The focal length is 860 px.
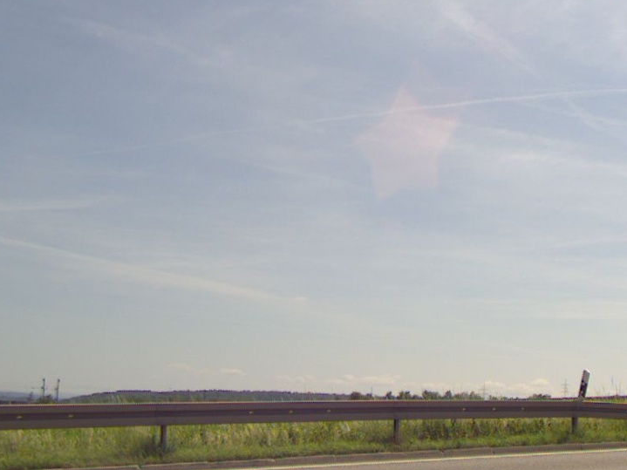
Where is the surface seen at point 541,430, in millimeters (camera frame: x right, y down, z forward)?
(4199, 3431, 15389)

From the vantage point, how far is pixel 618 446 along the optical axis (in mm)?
14093

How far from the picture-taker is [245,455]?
11893 millimetres

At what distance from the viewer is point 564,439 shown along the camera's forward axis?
14.8m

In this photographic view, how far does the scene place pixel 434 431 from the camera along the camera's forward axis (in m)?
16.6

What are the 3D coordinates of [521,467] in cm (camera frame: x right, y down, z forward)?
(279, 298, 1116)

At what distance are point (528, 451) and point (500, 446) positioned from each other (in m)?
0.60

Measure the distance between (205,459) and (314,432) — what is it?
4029mm

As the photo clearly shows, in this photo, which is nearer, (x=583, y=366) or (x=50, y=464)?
(x=50, y=464)

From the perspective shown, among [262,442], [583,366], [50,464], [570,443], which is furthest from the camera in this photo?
[583,366]

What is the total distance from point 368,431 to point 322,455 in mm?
1628

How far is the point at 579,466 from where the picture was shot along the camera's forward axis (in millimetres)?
11494

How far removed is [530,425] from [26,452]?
10.9 meters

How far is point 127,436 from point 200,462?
3.85 feet

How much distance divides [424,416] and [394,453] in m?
4.19

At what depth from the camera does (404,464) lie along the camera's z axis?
1152 centimetres

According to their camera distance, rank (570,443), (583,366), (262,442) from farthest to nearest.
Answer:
(583,366), (570,443), (262,442)

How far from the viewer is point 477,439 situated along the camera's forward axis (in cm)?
1414

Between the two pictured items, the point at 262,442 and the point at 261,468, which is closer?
the point at 261,468

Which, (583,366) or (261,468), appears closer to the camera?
(261,468)

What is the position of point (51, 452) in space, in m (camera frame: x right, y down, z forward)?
(-3.40, 2.71, 10.93)

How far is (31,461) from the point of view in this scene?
35.1ft

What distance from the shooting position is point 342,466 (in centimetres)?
1120
